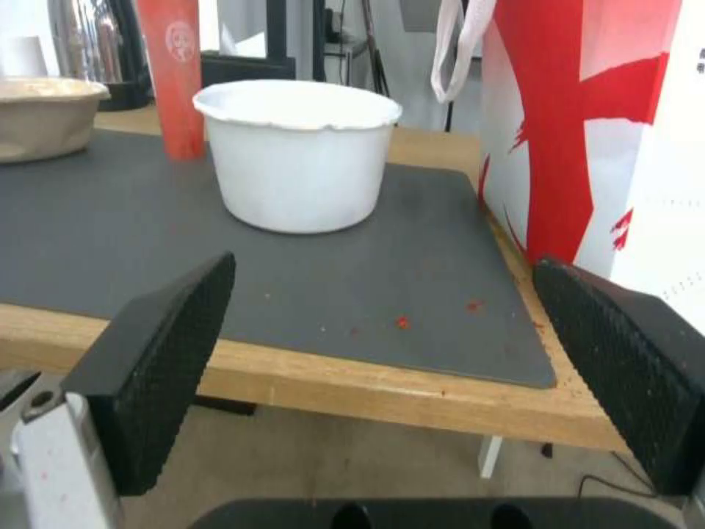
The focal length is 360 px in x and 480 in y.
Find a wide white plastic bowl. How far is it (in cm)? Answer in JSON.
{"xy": [299, 148], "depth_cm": 32.9}
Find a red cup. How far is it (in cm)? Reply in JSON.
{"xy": [167, 20], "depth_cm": 46.1}
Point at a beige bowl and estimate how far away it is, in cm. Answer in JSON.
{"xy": [48, 112], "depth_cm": 46.1}
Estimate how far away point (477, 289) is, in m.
0.319
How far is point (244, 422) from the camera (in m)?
1.197
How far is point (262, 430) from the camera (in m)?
1.177
